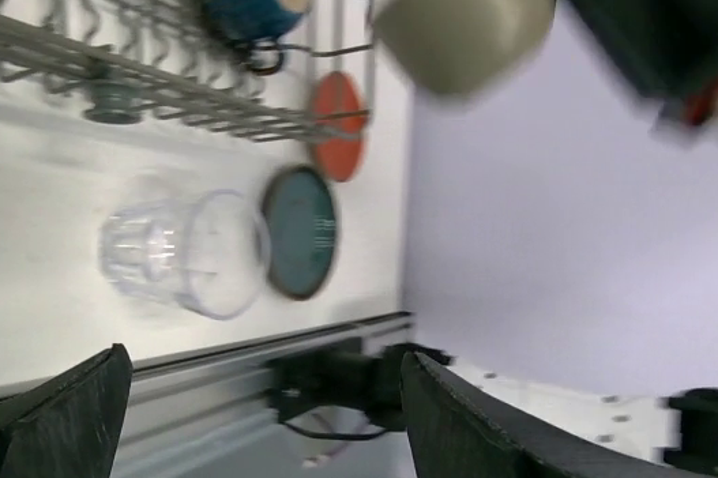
1. Suppose a check flags an error unless the beige cup sits right of the gripper from the camera's view. Would the check pass?
[1] no [2] yes
[2]
2. In a vertically flipped version of this photo, is the rack @ <153, 25> on the right or left?
[1] right [2] left
[2]
